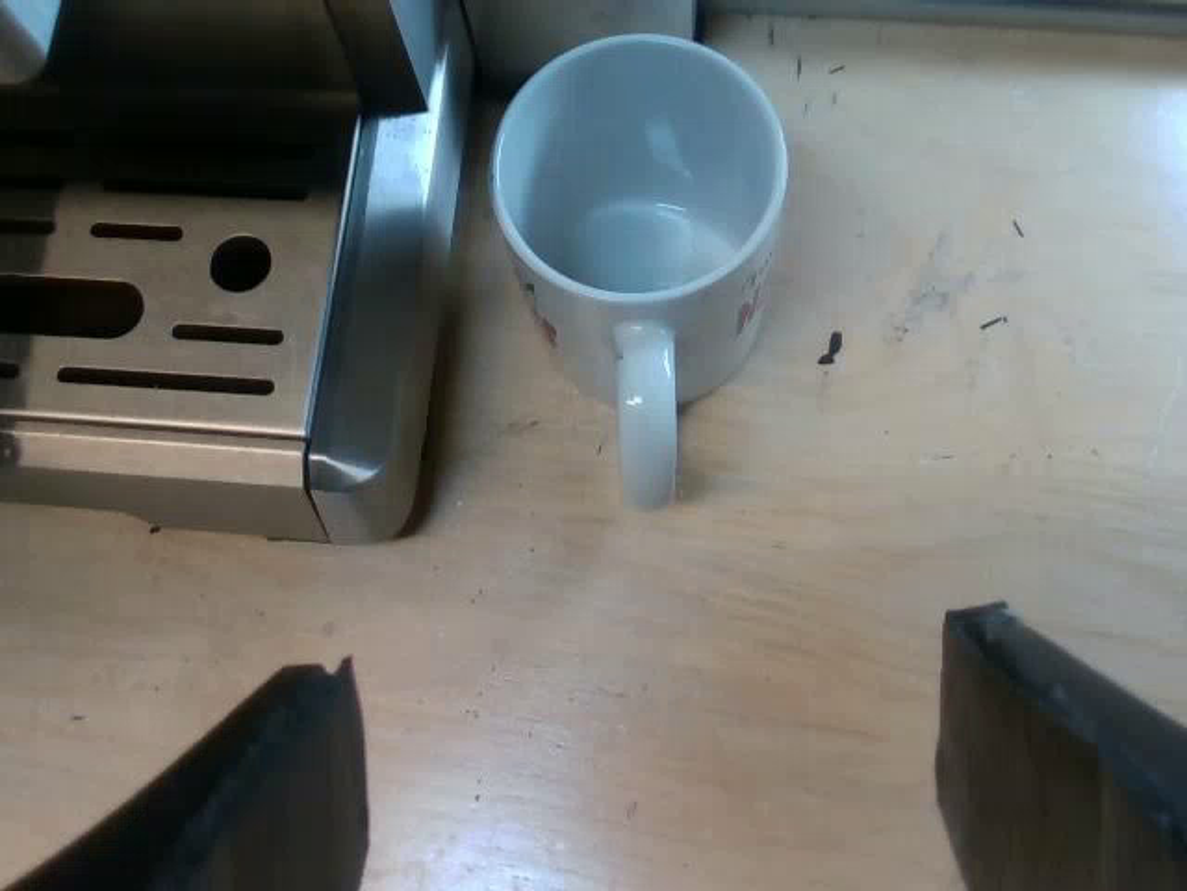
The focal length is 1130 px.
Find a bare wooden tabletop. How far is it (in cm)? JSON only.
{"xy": [965, 242], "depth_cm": 40.0}
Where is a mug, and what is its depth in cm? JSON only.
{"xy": [640, 195], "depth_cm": 38.9}
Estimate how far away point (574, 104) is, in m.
0.33
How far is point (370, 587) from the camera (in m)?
0.38
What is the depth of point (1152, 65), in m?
0.41
